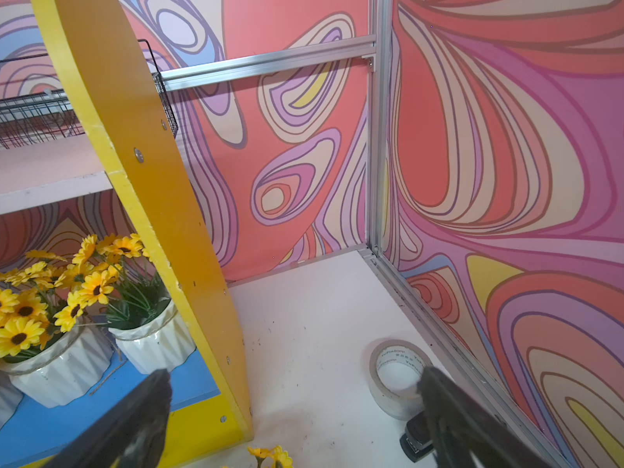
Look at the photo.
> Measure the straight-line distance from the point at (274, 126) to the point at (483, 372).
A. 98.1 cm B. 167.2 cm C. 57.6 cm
C
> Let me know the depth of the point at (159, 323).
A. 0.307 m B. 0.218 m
A
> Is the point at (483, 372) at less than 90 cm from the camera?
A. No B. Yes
B
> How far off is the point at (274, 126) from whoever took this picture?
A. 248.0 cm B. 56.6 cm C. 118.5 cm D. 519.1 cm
B
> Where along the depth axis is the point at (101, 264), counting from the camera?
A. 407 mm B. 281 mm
B
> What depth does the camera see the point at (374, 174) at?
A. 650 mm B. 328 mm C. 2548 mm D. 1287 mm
A
